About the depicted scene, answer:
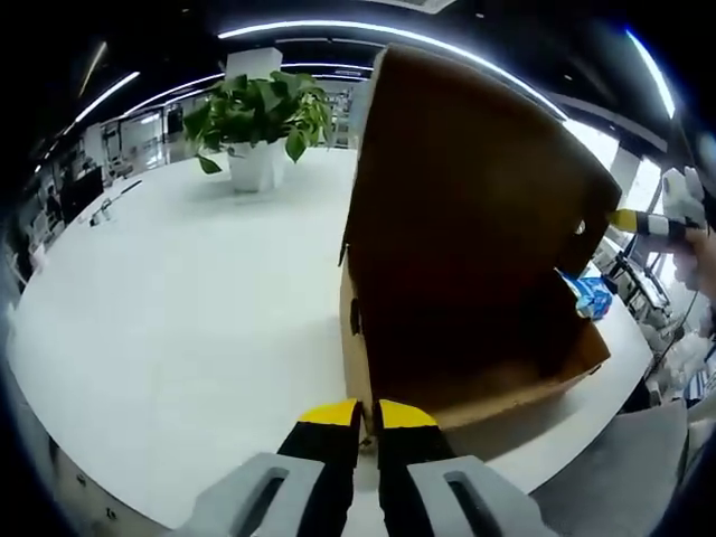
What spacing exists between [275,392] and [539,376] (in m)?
0.29

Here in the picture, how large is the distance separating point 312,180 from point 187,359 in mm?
521

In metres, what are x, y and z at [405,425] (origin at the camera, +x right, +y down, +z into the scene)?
(0.014, 0.053, 0.082)

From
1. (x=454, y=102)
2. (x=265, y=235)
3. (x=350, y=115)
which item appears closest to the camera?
(x=454, y=102)

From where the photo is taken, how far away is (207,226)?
353mm

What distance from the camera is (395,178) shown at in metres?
0.16

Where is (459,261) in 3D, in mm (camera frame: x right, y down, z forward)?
(87, -30, 215)

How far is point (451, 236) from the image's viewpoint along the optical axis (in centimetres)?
19.4

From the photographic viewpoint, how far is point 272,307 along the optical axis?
10.04 inches

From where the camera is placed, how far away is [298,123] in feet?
1.29

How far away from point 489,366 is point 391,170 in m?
0.21

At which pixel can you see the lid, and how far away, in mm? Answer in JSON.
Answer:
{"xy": [470, 190], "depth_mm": 169}

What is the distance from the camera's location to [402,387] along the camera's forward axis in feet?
0.65

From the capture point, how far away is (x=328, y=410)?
93mm

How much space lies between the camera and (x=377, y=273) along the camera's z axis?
0.21 m

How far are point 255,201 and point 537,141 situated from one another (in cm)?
49.8

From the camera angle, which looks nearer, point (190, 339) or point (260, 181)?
point (190, 339)

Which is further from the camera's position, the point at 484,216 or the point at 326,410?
the point at 484,216
